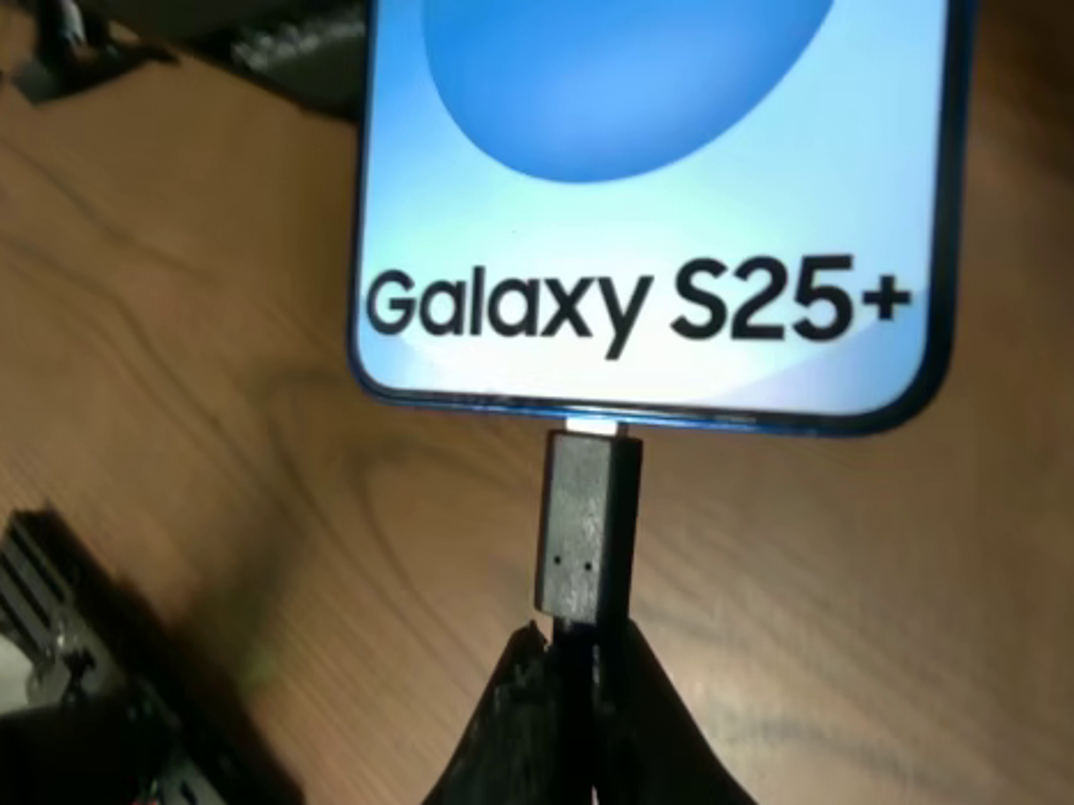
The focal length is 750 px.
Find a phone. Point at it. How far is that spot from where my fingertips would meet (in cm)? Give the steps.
Where the fingertips would meet: at (553, 686), depth ≈ 9.5 cm
Phone: at (662, 183), depth ≈ 7.9 cm
Ahead = object depth - fingertip depth = 7.9 - 9.5 = -1.6 cm
Right of the fingertips ≈ 1.2 cm
Down from the fingertips ≈ -5.9 cm
Straight-line distance = √(ahead² + right² + down²) = √((-1.6)² + 1.2² + (-5.9)²) = 6.2 cm
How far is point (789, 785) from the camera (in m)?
0.26
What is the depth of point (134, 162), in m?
0.52
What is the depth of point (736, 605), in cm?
28.0
